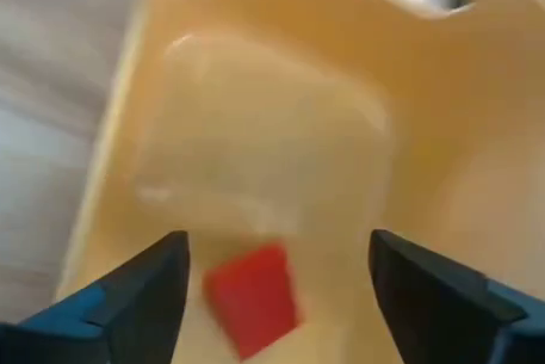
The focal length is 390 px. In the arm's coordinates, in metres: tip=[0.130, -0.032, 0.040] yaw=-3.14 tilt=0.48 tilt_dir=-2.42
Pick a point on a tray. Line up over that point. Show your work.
Tray: pixel (336, 144)
Where the gripper would land: (223, 217)
Gap right in the picture ~ 0.053 m
Gap up in the picture ~ 0.031 m
Picture right, in the arm's axes = (cos(yaw), sin(yaw)) = (cos(-3.14), sin(-3.14)) = (-1.000, -0.002)
Picture up, in the arm's axes = (-sin(yaw), cos(yaw)) = (0.002, -1.000)
Move = gap right * picture right + gap up * picture up = 0.053 * (-1.000, -0.002) + 0.031 * (0.002, -1.000) = (-0.053, -0.031) m
Goal = tip + move = (0.130, -0.032) + (-0.053, -0.031) = (0.077, -0.063) m
Length of the move = sqrt((-0.053)**2 + (-0.031)**2) = 0.061 m
Lined up to begin with (within 0.02 m)? 0.061 >= 0.02, so no
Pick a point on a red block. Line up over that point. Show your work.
Red block: pixel (250, 298)
Where the gripper would land: (223, 217)
Gap right in the picture ~ 0.008 m
Gap up in the picture ~ -0.032 m
Picture right, in the arm's axes = (cos(yaw), sin(yaw)) = (cos(-3.14), sin(-3.14)) = (-1.000, -0.002)
Picture up, in the arm's axes = (-sin(yaw), cos(yaw)) = (0.002, -1.000)
Move = gap right * picture right + gap up * picture up = 0.008 * (-1.000, -0.002) + (-0.032) * (0.002, -1.000) = (-0.008, 0.032) m
Goal = tip + move = (0.130, -0.032) + (-0.008, 0.032) = (0.122, 0.000) m
Length of the move = sqrt((-0.008)**2 + 0.032**2) = 0.033 m
Lined up to begin with (within 0.02 m)? 0.033 >= 0.02, so no
